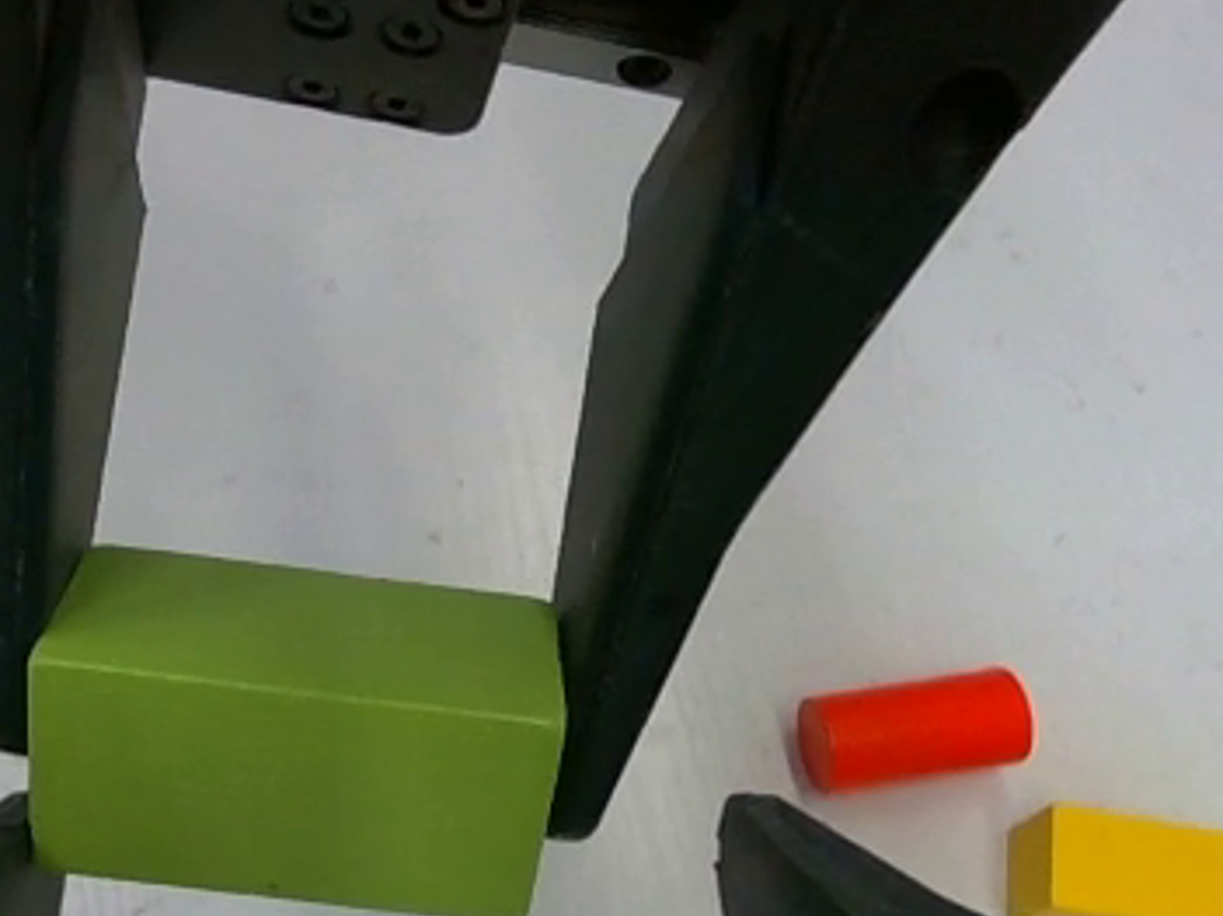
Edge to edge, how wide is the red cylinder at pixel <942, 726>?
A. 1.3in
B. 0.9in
B. 0.9in

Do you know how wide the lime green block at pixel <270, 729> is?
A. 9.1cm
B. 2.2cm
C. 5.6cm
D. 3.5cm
D. 3.5cm

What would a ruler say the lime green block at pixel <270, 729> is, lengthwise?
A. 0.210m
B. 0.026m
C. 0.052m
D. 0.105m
C. 0.052m

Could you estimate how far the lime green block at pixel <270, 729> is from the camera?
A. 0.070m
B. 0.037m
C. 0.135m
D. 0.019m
C. 0.135m

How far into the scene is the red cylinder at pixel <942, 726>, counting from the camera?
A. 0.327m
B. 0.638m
A. 0.327m

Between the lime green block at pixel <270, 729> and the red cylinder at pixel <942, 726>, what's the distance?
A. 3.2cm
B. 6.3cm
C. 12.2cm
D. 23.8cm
D. 23.8cm

